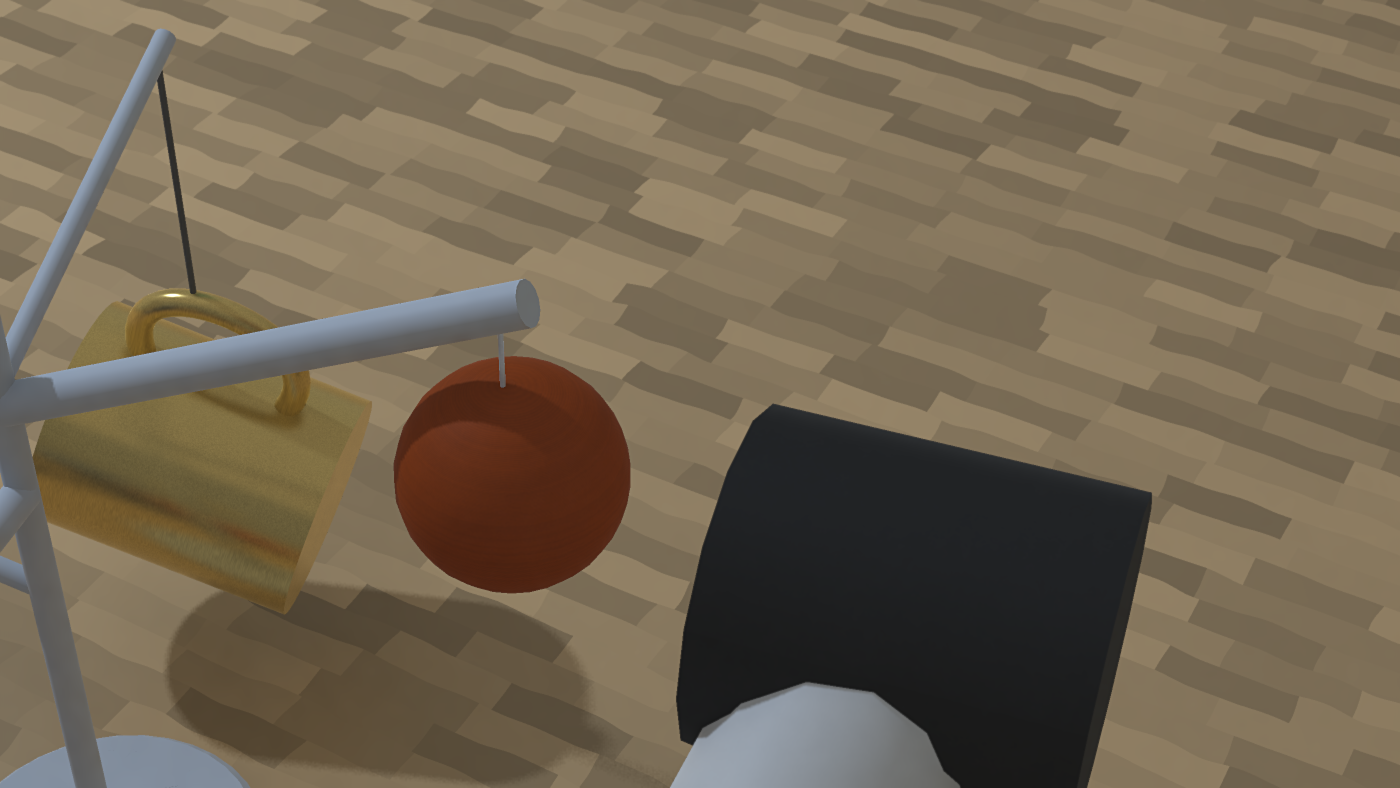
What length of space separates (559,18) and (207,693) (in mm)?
514

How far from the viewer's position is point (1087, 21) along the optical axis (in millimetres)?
1278

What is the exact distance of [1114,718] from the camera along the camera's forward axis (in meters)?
0.885

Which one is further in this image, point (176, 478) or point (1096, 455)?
point (1096, 455)

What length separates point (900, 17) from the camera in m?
1.277

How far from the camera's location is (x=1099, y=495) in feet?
1.308

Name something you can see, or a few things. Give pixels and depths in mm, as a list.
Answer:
- ball [512, 475]: 614 mm

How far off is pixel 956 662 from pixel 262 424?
48.5cm

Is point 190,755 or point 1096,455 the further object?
point 1096,455

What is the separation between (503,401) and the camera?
621mm

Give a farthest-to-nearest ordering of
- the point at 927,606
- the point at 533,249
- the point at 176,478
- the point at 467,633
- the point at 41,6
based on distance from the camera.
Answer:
the point at 41,6
the point at 533,249
the point at 467,633
the point at 176,478
the point at 927,606

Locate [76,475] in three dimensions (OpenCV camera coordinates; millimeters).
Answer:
(-222, 29, 817)

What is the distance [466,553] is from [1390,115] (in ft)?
2.465

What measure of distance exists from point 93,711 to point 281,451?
14.2cm

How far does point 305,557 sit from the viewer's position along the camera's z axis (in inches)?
33.33

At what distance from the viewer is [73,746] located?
766mm

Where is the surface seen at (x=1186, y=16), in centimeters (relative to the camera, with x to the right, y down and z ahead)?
(27.2, -21.1, 128.4)

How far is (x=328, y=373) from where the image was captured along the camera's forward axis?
3.387 ft
